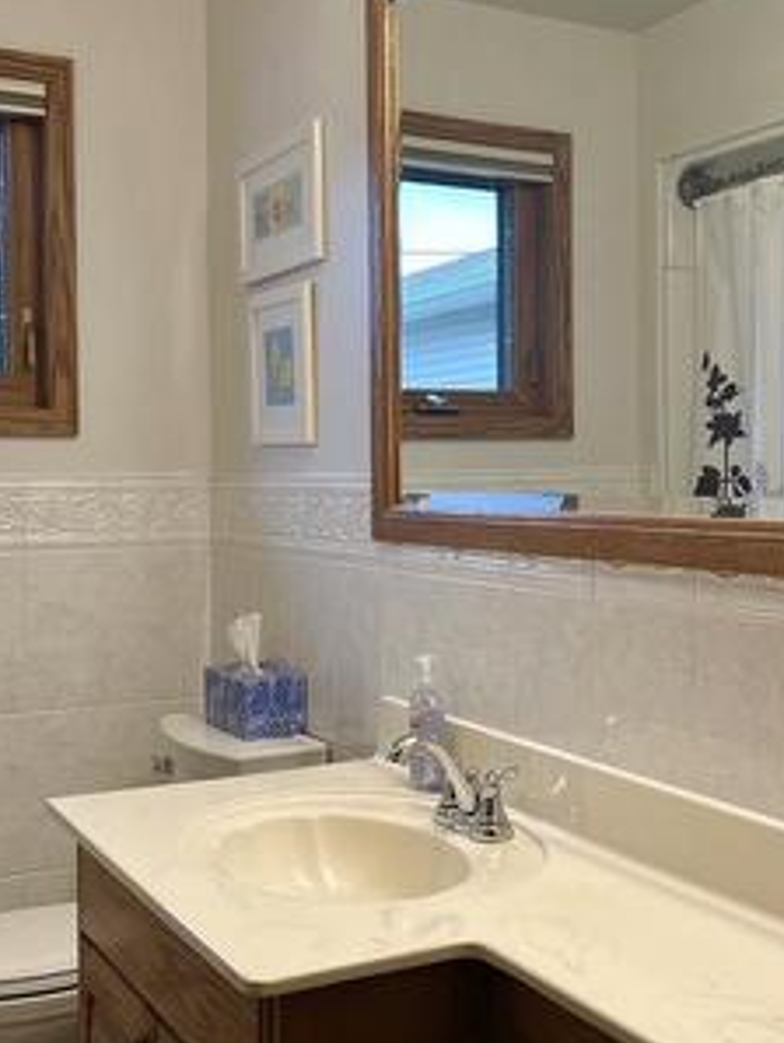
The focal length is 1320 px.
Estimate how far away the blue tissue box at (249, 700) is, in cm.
244.7
